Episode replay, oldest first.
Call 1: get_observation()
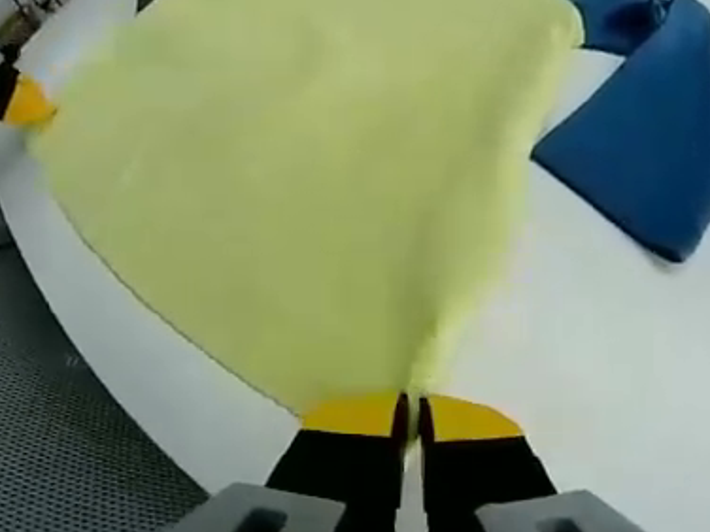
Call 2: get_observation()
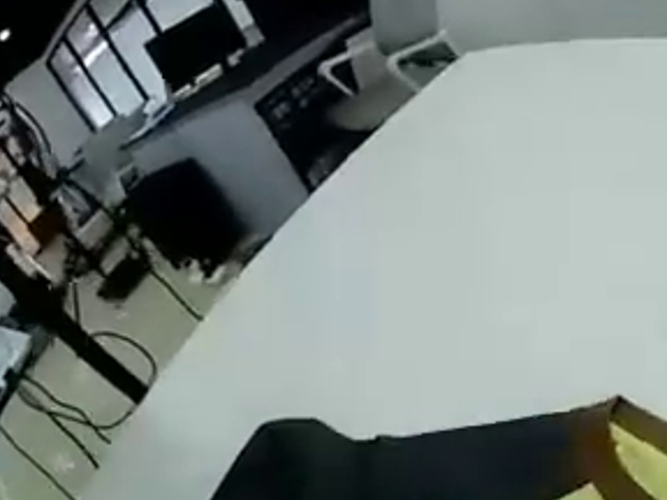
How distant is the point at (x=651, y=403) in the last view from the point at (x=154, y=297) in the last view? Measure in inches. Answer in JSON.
{"value_in": 103.1}
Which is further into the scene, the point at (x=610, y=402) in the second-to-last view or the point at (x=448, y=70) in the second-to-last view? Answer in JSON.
{"value": "point at (x=448, y=70) in the second-to-last view"}
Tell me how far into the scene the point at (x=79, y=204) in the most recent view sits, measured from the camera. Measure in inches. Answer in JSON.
{"value_in": 146.7}
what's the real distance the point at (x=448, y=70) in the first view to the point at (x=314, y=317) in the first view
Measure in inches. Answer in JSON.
{"value_in": 5.6}
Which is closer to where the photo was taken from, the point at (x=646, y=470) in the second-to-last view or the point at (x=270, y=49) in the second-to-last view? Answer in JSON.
{"value": "point at (x=646, y=470) in the second-to-last view"}
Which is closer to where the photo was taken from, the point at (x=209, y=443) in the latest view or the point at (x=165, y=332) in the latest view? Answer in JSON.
{"value": "point at (x=209, y=443) in the latest view"}
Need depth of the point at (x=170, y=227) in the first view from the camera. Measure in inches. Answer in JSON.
{"value_in": 7.1}
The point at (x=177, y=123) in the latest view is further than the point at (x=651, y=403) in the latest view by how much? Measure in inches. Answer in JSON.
{"value_in": 76.7}
